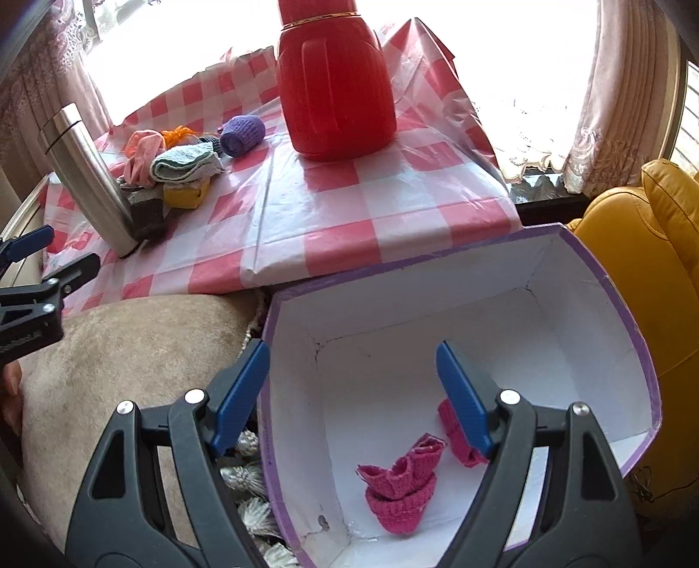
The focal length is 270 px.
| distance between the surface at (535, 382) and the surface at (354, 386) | 204 millimetres. |
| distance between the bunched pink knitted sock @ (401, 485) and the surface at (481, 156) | 318 millimetres. |
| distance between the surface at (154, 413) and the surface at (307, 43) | 281 millimetres. |
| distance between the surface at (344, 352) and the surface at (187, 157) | 302 millimetres. |
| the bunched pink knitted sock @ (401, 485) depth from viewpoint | 154 millimetres. |
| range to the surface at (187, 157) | 262 millimetres. |
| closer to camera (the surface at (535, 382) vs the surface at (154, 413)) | The surface at (154, 413). |
